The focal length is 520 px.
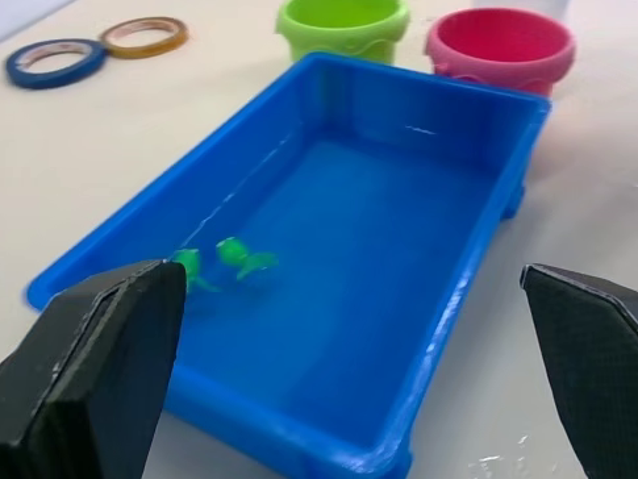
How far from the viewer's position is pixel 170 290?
0.093 meters

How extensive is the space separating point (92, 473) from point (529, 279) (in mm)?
78

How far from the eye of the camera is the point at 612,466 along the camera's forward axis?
0.070m

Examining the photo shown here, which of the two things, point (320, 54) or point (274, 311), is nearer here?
point (274, 311)

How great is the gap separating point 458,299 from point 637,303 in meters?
0.126

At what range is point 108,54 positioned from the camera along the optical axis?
58.5 centimetres

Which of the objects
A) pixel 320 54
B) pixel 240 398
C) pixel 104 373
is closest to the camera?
pixel 104 373

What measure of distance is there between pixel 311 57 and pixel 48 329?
13.70 inches

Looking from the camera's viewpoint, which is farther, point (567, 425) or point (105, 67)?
point (105, 67)

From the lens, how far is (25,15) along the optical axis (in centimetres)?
67.2

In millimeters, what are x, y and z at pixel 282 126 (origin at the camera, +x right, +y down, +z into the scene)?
(-26, -79, 367)

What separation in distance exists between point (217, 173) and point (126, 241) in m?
0.072

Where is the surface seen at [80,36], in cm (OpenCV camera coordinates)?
(-28.2, -24.0, 62.2)

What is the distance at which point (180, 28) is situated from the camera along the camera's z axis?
60.6cm

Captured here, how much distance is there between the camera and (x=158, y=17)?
637mm

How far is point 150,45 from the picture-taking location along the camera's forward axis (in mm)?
574

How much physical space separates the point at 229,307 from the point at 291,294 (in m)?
0.034

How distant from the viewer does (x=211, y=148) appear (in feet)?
0.972

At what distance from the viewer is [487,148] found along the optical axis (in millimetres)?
352

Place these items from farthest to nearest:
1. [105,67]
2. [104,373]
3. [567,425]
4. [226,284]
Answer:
[105,67] → [226,284] → [567,425] → [104,373]

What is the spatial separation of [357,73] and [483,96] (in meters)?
0.093

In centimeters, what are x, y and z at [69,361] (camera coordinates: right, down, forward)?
(-3.0, 1.4, 6.2)

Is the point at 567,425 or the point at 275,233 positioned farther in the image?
the point at 275,233
